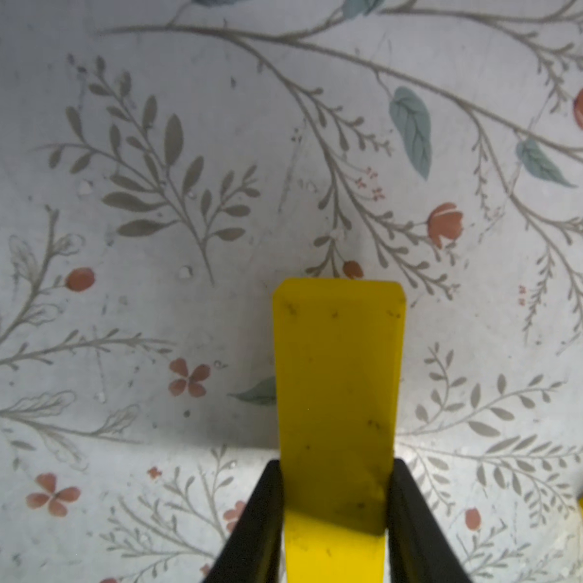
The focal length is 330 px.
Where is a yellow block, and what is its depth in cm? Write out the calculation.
Pixel: (349, 478)
Edge pixels: (279, 430), (394, 430)
Apparent span = 394 − 279 = 115 px
Actual span ≈ 2.8 cm
Depth = focal length × actual span ÷ apparent span = 330 × 2.8 ÷ 115 = 8.0 cm
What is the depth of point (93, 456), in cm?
9.7
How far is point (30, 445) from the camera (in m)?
0.094
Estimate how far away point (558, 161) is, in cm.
9.7
